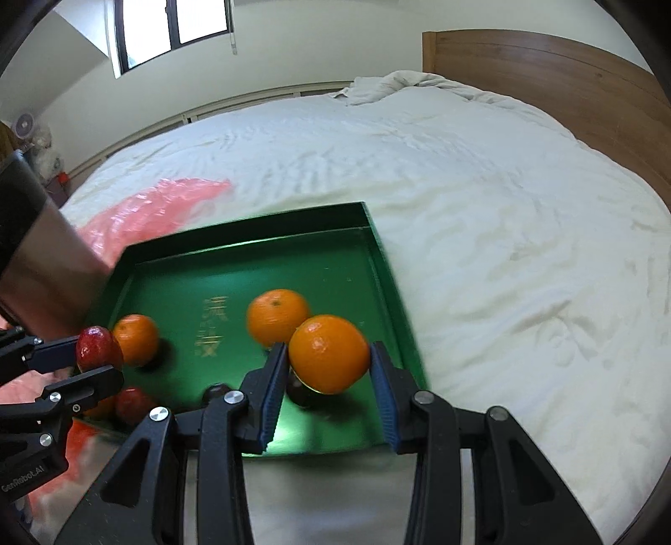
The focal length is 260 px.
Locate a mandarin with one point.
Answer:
(277, 315)

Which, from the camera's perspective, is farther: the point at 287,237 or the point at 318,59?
the point at 318,59

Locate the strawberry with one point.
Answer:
[99,348]

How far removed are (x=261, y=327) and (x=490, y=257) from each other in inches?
8.47

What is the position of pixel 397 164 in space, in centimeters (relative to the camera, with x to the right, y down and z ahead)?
(10.8, -18.0, 36.5)

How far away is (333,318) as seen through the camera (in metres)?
0.12

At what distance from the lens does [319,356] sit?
0.349 ft

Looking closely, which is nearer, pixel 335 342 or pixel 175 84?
pixel 335 342

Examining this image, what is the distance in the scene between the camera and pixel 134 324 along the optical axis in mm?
165

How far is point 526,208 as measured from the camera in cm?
25.3

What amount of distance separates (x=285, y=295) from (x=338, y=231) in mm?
125

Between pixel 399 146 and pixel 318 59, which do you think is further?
pixel 318 59

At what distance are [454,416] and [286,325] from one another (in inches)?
4.78

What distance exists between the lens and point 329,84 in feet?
4.73

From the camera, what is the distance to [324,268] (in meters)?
0.24

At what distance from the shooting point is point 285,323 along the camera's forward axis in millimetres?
165

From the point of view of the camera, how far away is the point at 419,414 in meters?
0.07

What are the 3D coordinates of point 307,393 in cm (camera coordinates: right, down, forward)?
(-1.3, 6.9, 14.8)

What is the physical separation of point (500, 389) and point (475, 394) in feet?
0.07
